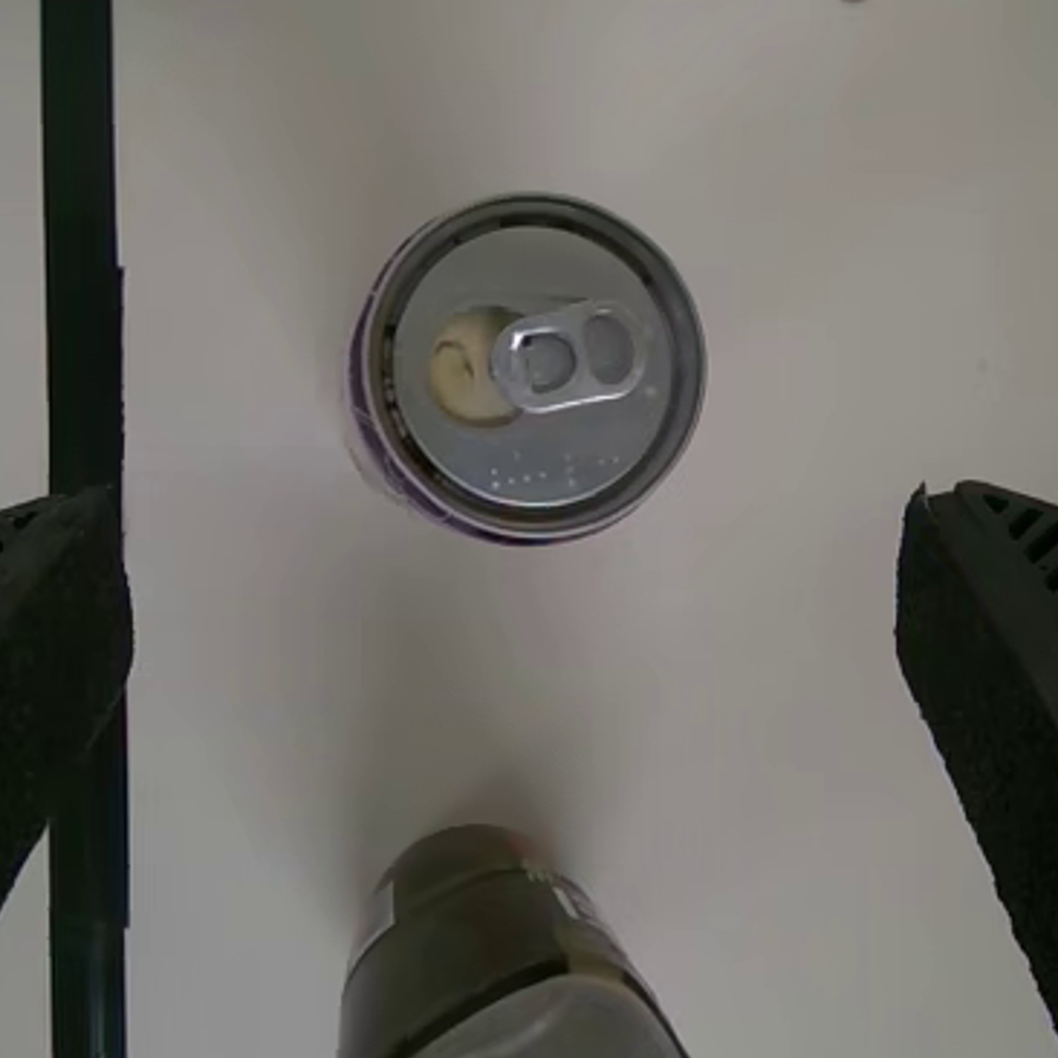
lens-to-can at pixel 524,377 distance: 17.8 centimetres.
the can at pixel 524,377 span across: 5.5 centimetres.
